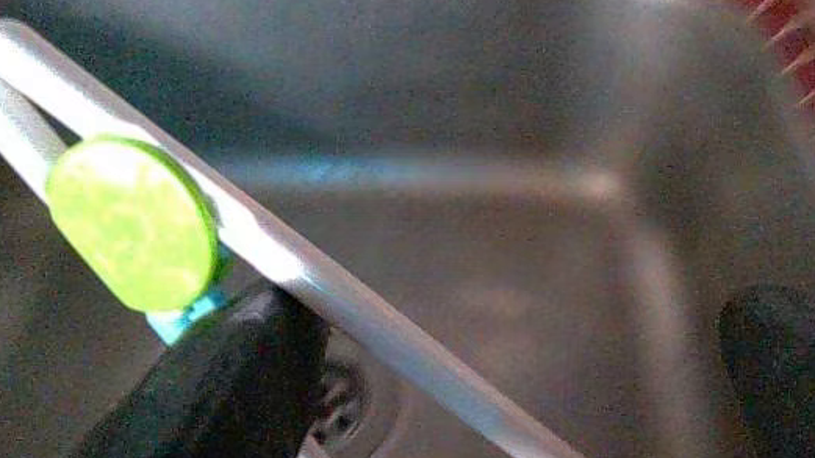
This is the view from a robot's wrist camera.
1. Give an estimate of the overall length of the green disc. (in centimetres)
2.7
